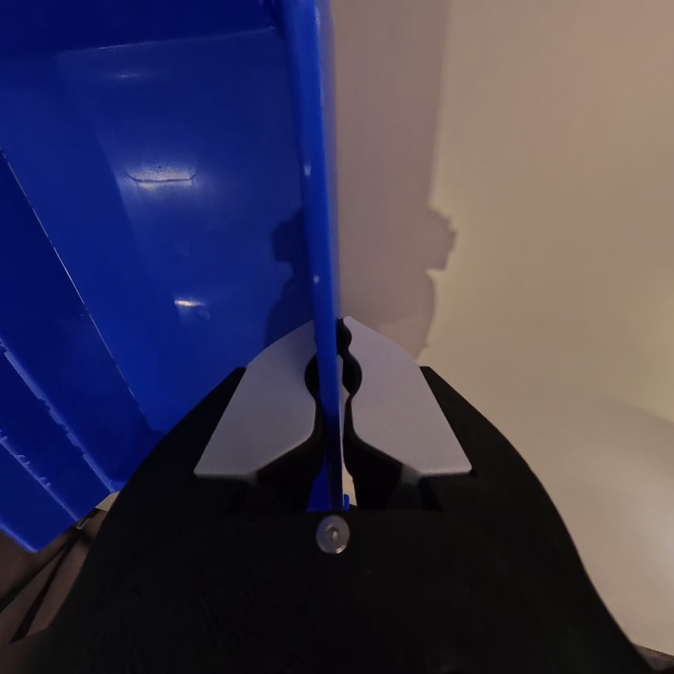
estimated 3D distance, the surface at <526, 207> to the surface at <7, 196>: 28.5cm.
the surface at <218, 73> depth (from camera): 12.6cm.
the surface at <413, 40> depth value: 11.2cm.
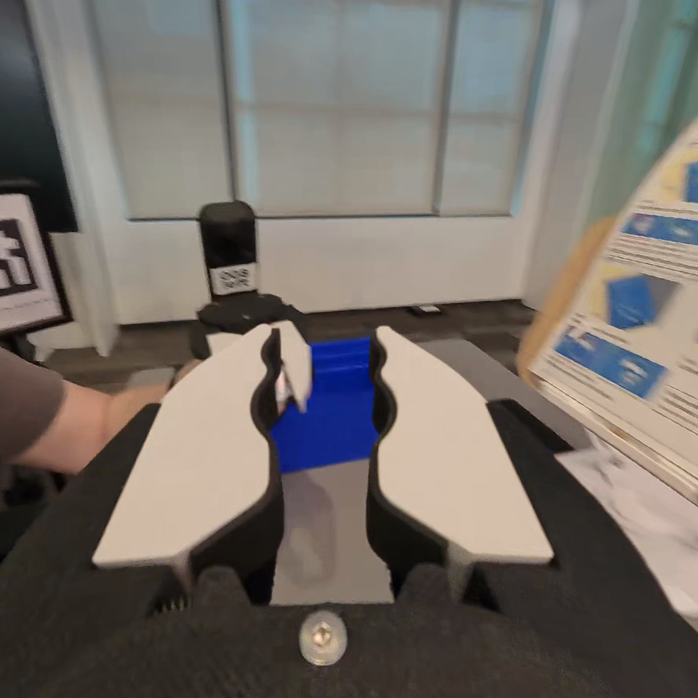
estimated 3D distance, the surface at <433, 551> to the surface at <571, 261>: 57.1cm.
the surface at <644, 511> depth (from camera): 51.3cm.
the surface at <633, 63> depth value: 291.2cm.
